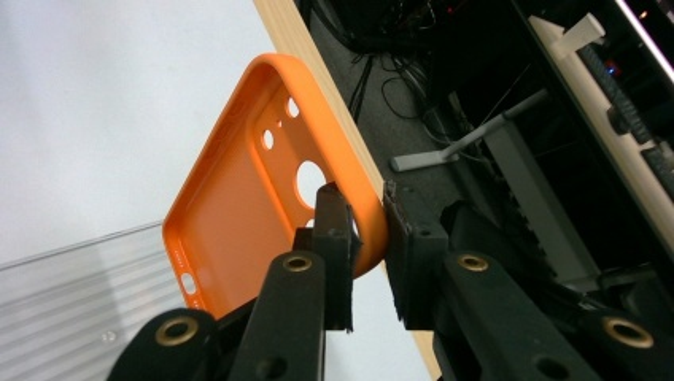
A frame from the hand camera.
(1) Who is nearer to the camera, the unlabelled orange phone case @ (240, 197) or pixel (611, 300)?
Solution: the unlabelled orange phone case @ (240, 197)
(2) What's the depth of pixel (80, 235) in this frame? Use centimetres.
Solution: 25.1 cm
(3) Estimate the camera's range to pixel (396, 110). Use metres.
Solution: 1.717 m
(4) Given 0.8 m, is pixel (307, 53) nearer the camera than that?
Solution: yes
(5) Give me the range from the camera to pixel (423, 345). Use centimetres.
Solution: 40.4 cm
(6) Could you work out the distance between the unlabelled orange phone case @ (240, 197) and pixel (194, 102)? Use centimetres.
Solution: 25.0 cm
